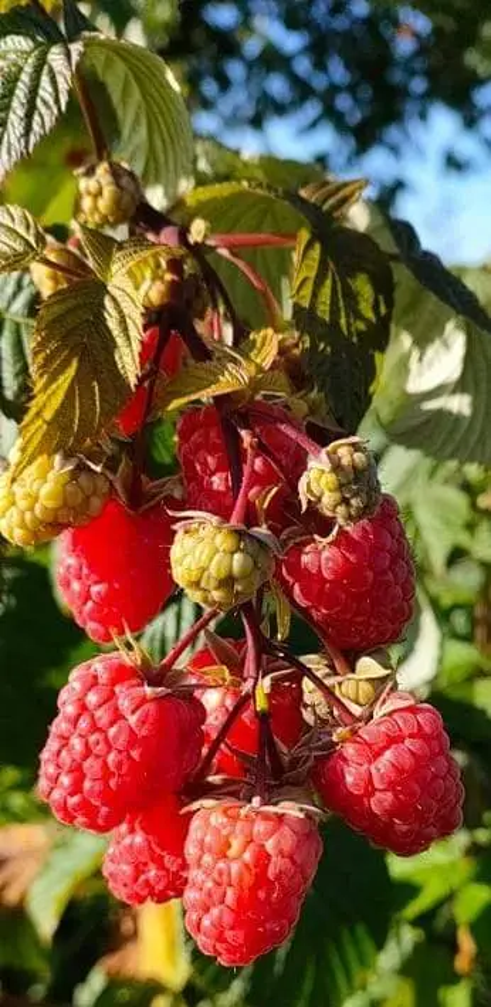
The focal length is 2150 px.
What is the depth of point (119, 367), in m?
0.288
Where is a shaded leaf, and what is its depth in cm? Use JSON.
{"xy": [80, 367], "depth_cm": 28.7}
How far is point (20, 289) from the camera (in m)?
0.380
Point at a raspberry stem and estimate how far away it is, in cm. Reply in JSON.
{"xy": [222, 735], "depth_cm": 28.6}
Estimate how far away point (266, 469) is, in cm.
28.5
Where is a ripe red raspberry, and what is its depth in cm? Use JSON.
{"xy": [115, 744], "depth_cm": 28.4}
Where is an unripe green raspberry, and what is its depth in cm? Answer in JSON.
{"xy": [219, 563], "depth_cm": 26.7}
